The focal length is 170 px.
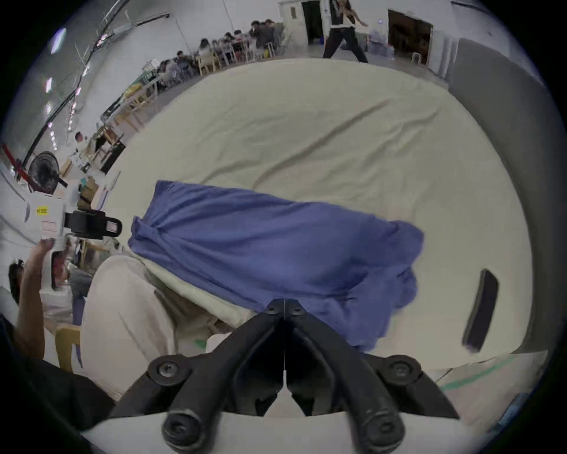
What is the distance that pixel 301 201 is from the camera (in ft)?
0.91

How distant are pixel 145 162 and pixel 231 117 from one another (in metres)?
0.39

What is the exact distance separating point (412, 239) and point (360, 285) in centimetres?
11.7

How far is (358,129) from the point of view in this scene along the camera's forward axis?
1.106 feet

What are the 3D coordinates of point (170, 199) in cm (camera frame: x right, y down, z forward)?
(-26.5, -6.4, 33.2)

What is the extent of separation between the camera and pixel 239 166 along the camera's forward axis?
339 millimetres

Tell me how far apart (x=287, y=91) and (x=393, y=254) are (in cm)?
62.1

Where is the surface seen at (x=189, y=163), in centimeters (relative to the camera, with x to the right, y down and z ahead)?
(-25.4, -17.3, 38.8)

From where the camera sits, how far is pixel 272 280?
0.746 feet

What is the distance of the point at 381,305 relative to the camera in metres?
0.18

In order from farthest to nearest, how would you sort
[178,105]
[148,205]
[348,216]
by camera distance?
[178,105], [148,205], [348,216]

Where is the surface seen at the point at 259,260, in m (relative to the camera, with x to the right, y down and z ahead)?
(-0.035, 0.049, 0.242)

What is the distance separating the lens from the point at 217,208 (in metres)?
0.30

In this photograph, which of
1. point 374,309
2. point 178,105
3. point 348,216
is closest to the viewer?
point 374,309

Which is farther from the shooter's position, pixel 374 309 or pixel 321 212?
pixel 321 212

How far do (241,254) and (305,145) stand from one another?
258mm

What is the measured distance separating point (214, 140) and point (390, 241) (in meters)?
0.49

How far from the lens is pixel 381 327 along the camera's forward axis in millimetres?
174

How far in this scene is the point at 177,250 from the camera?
0.898 ft

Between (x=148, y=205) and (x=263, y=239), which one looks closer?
(x=263, y=239)

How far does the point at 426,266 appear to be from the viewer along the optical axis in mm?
195

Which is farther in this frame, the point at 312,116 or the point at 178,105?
the point at 178,105

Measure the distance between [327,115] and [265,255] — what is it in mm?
398
